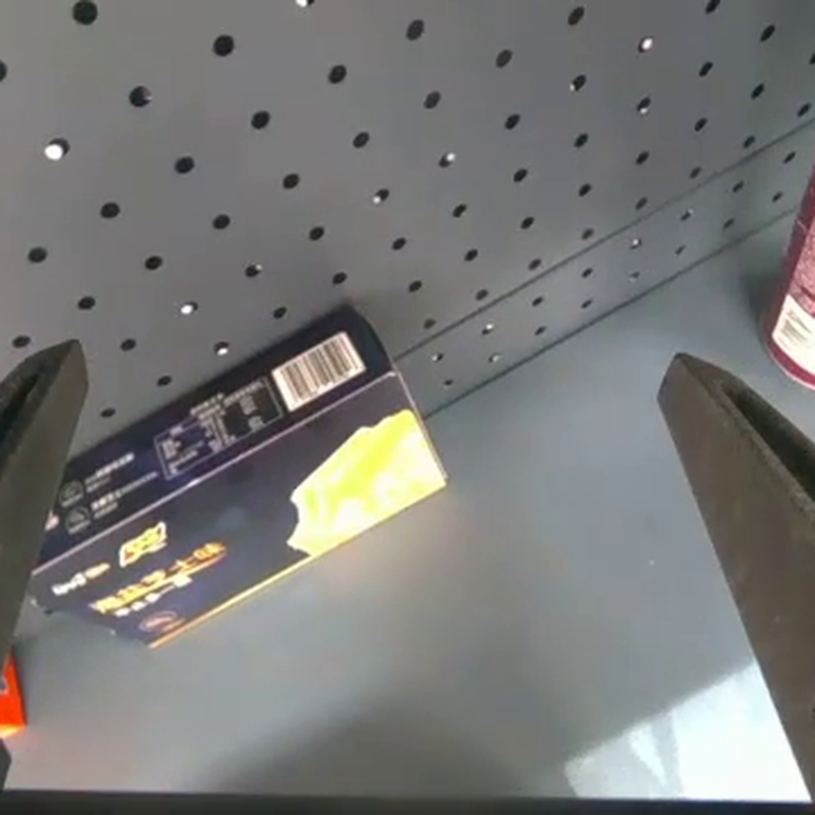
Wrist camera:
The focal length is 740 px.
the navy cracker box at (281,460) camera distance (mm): 281
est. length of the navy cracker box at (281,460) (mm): 163
